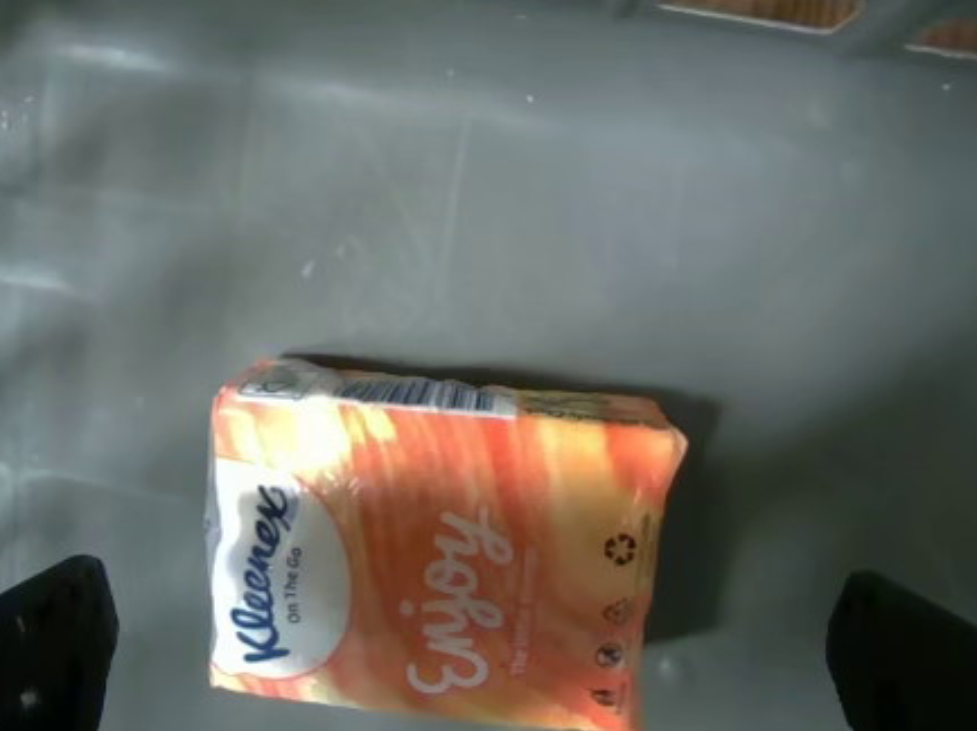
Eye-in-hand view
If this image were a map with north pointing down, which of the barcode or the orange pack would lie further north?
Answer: The orange pack.
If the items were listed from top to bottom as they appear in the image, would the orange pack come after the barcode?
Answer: Yes.
